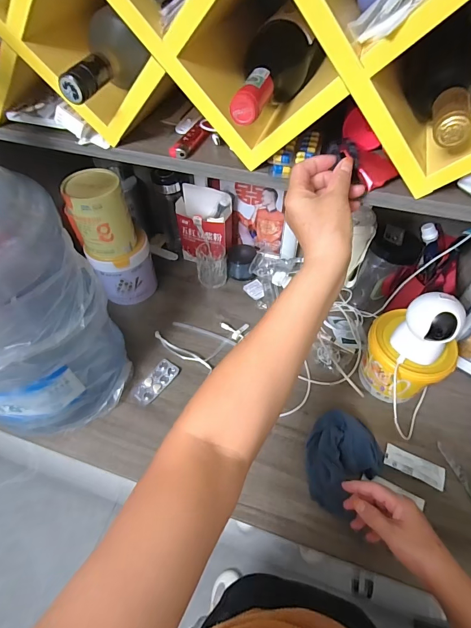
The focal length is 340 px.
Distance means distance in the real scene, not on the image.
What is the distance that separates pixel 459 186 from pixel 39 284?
48.0cm

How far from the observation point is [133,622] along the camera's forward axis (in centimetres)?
17.6

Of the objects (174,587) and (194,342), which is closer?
(174,587)

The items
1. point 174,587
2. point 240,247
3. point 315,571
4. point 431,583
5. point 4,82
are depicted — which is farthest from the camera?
point 315,571

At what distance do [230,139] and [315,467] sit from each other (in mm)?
480

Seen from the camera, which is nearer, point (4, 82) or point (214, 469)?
point (214, 469)

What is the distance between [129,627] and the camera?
0.569ft

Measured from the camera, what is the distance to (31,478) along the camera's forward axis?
131.9 cm

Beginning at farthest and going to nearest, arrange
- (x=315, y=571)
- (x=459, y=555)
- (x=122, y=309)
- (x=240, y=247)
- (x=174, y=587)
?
(x=315, y=571)
(x=240, y=247)
(x=122, y=309)
(x=459, y=555)
(x=174, y=587)

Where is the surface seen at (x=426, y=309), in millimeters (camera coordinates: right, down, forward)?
(271, -6, 476)

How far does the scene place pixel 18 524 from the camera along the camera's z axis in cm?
124.7

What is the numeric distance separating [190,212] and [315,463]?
0.58 metres

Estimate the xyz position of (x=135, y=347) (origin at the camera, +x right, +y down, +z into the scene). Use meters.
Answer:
(-0.206, 0.069, 0.689)

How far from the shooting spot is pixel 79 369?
522mm

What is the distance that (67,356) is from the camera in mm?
479

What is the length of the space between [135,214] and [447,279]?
2.307 feet

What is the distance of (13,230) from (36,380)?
0.20 m

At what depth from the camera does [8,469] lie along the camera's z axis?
1345 millimetres

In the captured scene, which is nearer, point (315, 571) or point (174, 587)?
point (174, 587)

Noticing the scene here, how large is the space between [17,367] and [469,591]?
553mm

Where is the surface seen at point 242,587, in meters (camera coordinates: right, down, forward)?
(0.010, 0.368, 0.452)

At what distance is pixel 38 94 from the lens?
45.9 centimetres

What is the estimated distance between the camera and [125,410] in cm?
61.4
